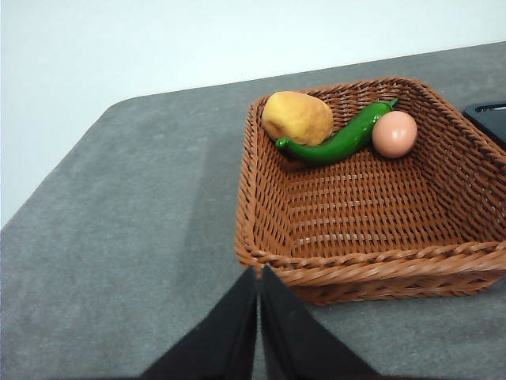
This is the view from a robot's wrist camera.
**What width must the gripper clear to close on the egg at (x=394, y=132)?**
It measures about 4.3 cm.

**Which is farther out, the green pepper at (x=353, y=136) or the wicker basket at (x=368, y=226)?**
The green pepper is further away.

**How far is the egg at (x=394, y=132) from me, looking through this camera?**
About 35.4 cm.

